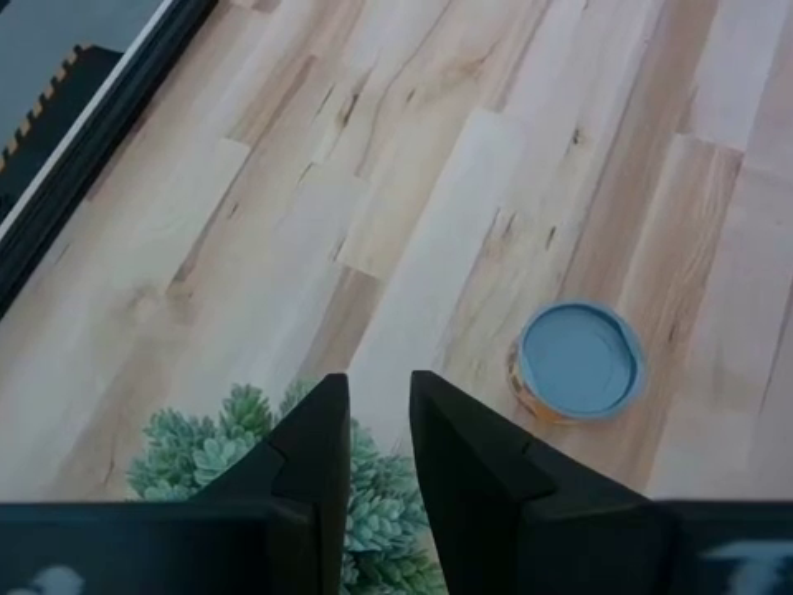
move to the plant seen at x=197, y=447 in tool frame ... Left by 6.1 cm, down by 6.6 cm and forward by 7.7 cm
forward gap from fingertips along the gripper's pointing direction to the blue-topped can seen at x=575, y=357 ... 16.7 cm
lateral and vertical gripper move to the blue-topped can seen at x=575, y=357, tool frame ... Right by 12.4 cm and down by 7.2 cm
